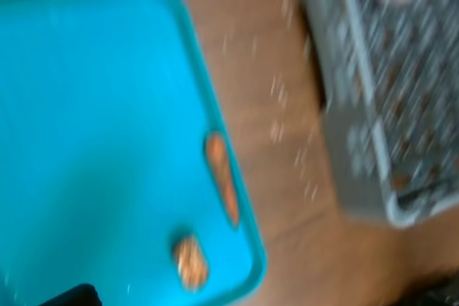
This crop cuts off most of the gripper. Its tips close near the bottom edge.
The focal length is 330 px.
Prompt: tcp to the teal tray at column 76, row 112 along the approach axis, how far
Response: approximately 11.8 in

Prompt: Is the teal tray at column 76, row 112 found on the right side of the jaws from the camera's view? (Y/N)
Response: N

